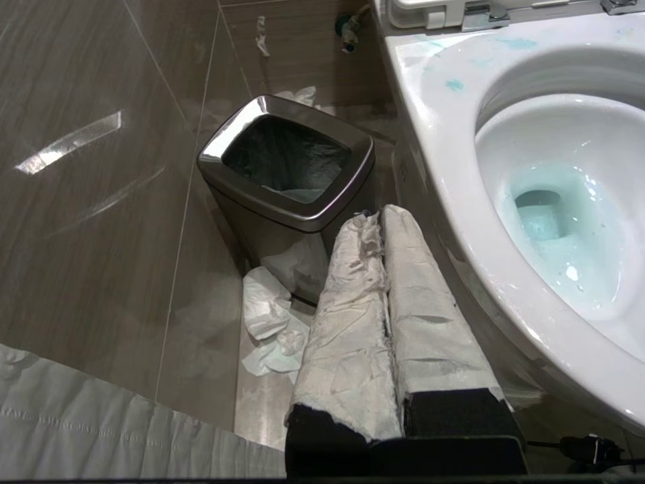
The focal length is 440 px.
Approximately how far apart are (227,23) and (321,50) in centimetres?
19.8

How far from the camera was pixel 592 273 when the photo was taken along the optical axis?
20.56 inches

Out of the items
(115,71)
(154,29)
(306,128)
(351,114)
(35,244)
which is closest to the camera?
(35,244)

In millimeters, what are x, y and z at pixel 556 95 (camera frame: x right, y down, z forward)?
(276, -172, 501)

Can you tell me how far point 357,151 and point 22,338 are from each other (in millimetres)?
448

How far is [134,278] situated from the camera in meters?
0.460

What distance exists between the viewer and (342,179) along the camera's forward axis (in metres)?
0.589

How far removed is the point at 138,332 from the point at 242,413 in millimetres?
327

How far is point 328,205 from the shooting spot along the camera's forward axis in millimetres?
559

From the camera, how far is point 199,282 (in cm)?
62.6

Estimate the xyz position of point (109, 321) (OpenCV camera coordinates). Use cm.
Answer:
(-19.8, 7.5, 40.8)

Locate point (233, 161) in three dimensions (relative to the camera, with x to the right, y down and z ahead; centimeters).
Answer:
(-13.2, -12.0, 65.1)

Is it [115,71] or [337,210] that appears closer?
[115,71]

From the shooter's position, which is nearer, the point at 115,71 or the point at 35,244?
the point at 35,244

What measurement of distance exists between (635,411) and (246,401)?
0.573 m

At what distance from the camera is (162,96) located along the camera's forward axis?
55.9cm

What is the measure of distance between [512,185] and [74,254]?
47.9cm

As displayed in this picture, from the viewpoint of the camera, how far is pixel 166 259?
1.759 ft

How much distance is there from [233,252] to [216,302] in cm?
13.7

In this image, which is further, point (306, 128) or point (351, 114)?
point (351, 114)

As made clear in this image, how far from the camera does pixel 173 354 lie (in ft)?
1.726

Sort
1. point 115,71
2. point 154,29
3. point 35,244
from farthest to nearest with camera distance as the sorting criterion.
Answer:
point 154,29, point 115,71, point 35,244

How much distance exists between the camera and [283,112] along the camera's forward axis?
0.668 m
